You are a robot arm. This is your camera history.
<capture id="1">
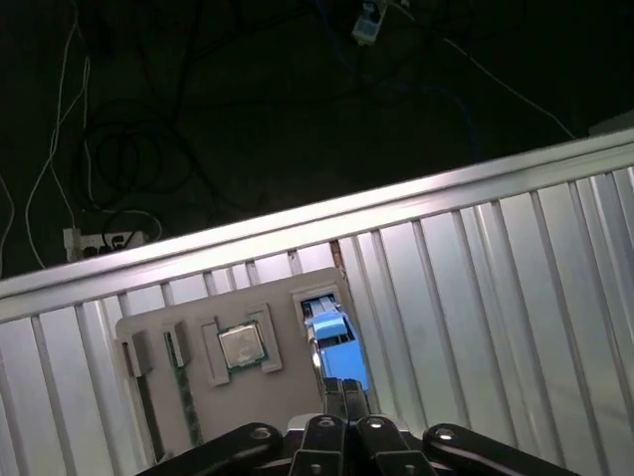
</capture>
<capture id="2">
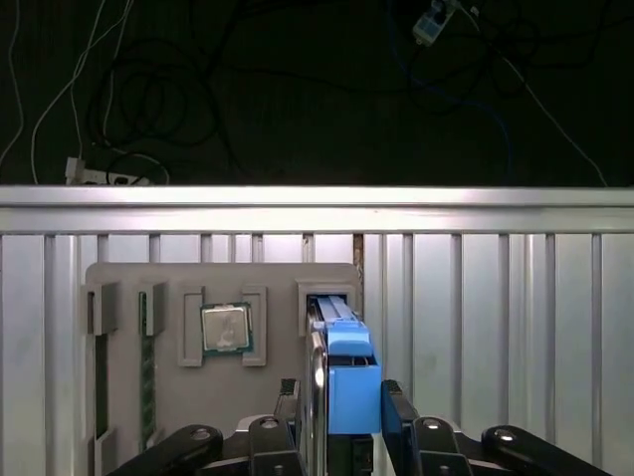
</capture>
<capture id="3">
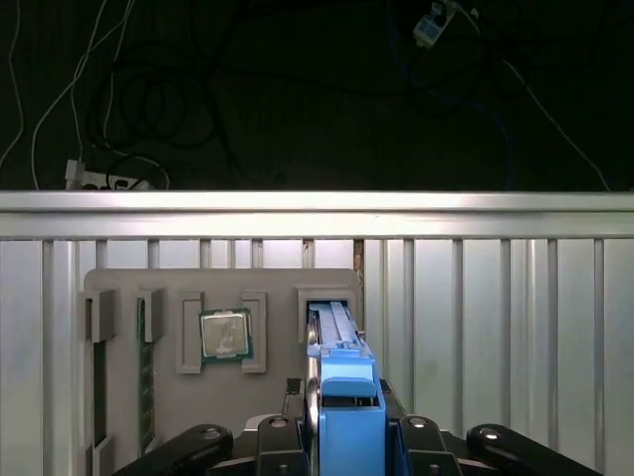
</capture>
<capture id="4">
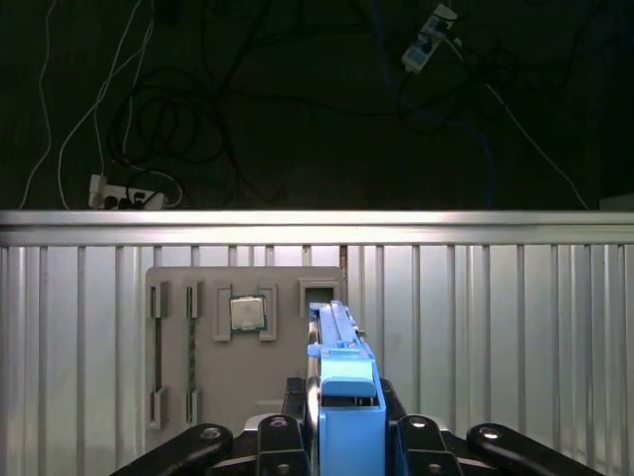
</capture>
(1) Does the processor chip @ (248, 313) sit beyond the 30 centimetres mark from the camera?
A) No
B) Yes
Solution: B
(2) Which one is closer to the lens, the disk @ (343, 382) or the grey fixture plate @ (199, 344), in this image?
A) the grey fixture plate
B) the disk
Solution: B
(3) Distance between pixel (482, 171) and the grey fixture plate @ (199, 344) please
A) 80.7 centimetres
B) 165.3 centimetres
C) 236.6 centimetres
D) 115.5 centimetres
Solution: D
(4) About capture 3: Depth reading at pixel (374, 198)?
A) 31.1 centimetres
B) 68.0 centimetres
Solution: A
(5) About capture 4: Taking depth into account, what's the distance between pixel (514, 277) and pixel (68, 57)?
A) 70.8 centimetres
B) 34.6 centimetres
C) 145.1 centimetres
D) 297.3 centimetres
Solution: C
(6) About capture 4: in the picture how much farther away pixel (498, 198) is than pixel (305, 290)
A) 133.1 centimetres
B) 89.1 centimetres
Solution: B
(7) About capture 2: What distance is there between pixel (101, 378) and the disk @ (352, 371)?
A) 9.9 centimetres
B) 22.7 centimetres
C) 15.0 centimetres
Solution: B
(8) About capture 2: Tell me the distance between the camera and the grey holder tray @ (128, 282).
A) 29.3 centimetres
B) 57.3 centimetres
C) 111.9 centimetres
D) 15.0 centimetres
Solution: A
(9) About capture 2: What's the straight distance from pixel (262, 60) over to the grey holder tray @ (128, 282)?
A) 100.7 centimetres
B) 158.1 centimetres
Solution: A
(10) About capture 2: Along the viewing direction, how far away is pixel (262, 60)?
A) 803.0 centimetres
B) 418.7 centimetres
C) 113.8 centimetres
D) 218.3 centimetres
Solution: C
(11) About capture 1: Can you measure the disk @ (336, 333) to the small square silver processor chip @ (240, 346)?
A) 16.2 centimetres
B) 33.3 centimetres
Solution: A
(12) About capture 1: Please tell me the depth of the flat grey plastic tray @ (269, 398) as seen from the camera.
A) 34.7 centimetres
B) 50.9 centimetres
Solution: A
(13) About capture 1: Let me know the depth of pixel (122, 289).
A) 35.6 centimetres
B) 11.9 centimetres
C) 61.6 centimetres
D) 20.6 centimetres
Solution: A
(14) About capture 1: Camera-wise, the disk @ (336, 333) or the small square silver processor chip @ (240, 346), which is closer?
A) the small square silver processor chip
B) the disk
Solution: B
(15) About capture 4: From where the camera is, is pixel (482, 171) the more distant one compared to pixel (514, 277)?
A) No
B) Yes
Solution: B
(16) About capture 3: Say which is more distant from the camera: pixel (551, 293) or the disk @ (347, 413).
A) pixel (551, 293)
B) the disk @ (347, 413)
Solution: A
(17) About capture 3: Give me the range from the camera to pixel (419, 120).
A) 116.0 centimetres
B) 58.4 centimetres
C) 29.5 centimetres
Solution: A
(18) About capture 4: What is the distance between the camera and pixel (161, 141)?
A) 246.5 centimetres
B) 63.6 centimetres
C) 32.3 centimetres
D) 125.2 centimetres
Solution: D
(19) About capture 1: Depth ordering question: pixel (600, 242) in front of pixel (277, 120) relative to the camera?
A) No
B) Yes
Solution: B
